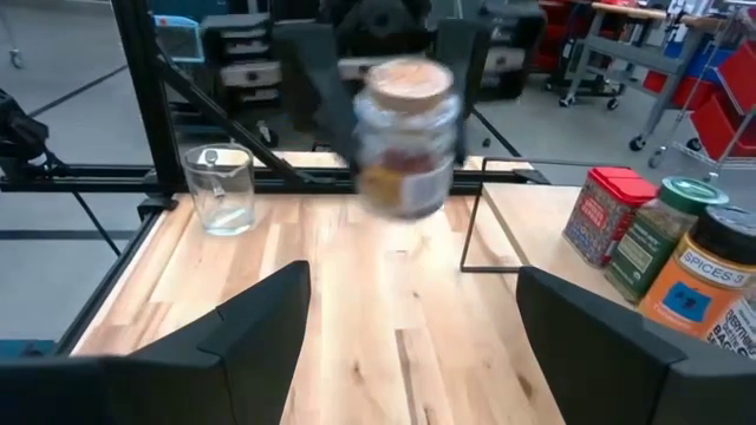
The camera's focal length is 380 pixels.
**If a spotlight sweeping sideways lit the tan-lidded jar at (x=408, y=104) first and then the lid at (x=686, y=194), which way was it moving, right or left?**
right

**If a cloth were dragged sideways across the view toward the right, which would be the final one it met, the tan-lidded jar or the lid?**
the lid

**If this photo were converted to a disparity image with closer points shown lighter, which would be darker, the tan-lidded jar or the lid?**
the lid

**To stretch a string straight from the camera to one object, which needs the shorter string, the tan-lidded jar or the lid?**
the tan-lidded jar

